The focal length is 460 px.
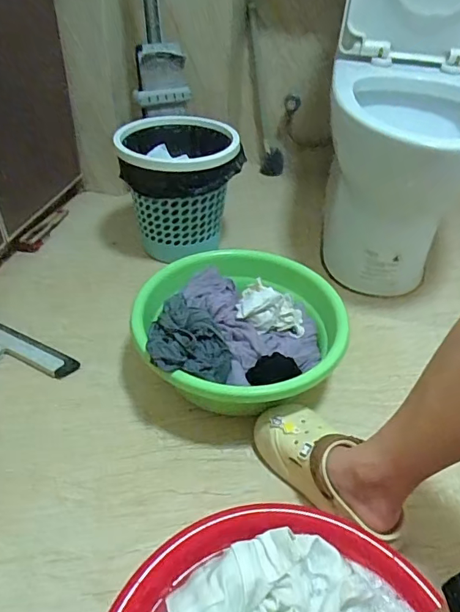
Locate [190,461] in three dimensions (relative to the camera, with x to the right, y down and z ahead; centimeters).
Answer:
(-6.1, 24.1, 70.6)

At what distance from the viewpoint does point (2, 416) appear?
0.745 metres

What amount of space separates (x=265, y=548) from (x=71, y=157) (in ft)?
3.430

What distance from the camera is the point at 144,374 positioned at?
0.805m

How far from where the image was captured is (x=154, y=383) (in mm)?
795

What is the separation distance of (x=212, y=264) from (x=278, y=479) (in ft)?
1.343

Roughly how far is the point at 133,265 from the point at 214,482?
0.574 m

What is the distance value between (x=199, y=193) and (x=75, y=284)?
0.347m

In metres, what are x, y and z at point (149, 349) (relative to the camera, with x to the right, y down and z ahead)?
(-0.117, 0.064, 0.665)

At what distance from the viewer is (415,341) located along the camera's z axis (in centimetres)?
91.5

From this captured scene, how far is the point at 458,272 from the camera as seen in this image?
3.622 feet

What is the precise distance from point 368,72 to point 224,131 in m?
0.337

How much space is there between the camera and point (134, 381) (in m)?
0.796

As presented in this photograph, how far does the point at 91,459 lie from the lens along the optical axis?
70.0 centimetres

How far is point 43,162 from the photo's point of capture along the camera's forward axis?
115.1cm

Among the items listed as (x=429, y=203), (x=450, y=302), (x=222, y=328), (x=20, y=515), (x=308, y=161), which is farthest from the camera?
(x=308, y=161)

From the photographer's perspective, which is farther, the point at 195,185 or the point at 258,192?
the point at 258,192

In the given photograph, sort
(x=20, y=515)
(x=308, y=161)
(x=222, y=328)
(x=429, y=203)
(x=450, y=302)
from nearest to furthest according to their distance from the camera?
(x=20, y=515) → (x=222, y=328) → (x=429, y=203) → (x=450, y=302) → (x=308, y=161)

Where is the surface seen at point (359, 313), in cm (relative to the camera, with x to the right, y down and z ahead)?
(27.9, 1.5, 98.1)

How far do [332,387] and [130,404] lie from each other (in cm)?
35.5

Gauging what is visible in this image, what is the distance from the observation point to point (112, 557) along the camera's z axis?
0.599 meters

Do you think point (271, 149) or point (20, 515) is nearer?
point (20, 515)

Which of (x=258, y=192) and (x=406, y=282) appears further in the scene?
(x=258, y=192)
